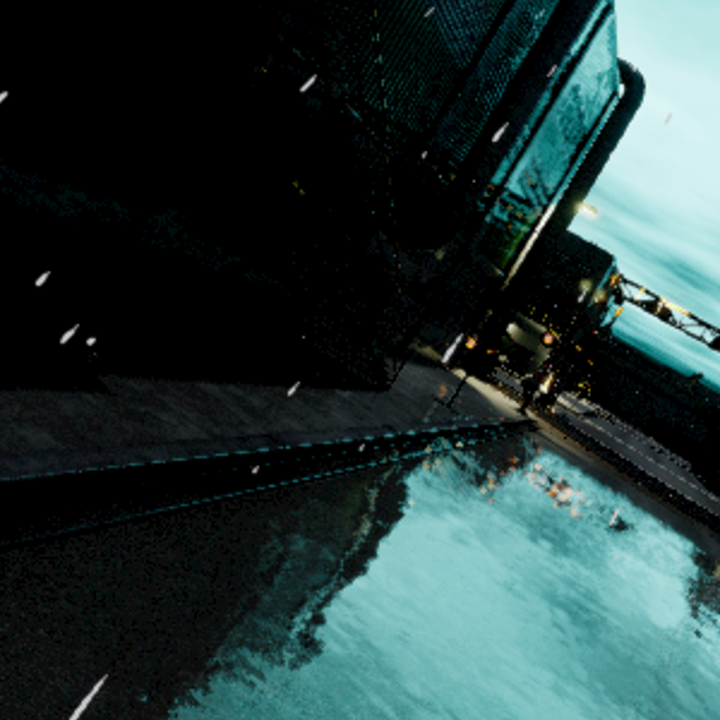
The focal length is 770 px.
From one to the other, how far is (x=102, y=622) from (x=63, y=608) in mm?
260

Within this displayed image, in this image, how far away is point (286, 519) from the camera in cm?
890

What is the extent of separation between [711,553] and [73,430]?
2561 cm

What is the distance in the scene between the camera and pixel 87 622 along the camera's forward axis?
550 centimetres

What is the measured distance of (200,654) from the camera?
582cm

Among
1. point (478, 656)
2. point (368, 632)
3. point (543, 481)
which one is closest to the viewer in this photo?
point (368, 632)

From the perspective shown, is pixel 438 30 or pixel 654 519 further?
pixel 654 519

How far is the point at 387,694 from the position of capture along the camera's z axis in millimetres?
6601

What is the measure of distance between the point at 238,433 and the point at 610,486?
22.8 metres

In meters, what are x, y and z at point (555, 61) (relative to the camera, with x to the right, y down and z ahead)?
(5.44, -8.29, 19.86)

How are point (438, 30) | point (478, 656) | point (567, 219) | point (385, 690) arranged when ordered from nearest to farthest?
point (385, 690) → point (478, 656) → point (438, 30) → point (567, 219)

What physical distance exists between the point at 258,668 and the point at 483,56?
16.9 m

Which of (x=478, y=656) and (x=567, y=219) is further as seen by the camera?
(x=567, y=219)

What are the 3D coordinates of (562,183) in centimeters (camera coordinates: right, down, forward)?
(943, -818, 3369)

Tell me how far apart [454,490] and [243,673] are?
8998 mm

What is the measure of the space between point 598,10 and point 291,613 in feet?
81.9

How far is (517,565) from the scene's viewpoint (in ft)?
39.8

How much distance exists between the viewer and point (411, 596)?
875cm

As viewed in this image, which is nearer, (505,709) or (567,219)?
(505,709)

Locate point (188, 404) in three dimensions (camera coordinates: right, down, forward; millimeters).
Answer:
(-1992, 466, 9830)

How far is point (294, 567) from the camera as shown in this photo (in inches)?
310

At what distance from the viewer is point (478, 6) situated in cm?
1760

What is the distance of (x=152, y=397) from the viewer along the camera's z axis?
9.37 meters
